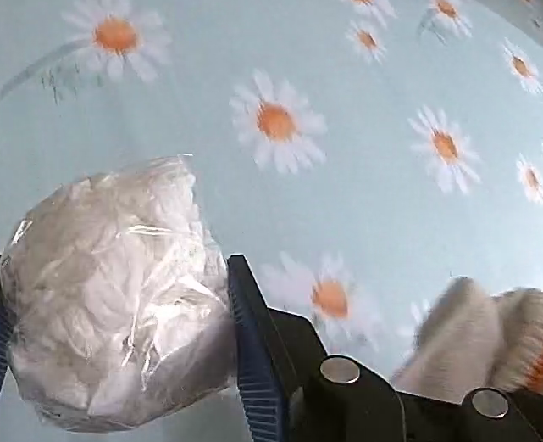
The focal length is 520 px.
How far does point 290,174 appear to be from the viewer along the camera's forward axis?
276mm

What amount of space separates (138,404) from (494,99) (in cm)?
39.7

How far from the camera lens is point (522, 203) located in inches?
14.44

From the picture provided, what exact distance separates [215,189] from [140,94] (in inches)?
2.41

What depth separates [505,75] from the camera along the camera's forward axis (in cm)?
42.4

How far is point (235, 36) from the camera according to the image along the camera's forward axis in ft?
0.964

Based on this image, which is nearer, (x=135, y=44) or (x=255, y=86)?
(x=135, y=44)

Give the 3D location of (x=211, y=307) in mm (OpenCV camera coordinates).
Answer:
(-11, 16, 97)

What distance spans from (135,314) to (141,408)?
17mm

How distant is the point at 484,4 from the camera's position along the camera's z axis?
464mm

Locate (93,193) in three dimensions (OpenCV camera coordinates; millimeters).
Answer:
(-35, -5, 100)

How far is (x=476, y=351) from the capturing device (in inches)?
6.57

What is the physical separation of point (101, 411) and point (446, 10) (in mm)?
438

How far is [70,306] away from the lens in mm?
86

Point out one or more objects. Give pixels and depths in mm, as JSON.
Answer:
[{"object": "daisy-print counter", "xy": [206, 47], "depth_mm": 281}, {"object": "glove", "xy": [493, 337], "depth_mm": 170}, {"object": "crumpled white plastic wad", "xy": [117, 307], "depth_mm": 87}]

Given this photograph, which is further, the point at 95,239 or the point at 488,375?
the point at 488,375

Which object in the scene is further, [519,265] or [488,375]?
[519,265]

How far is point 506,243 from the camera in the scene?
13.45 inches
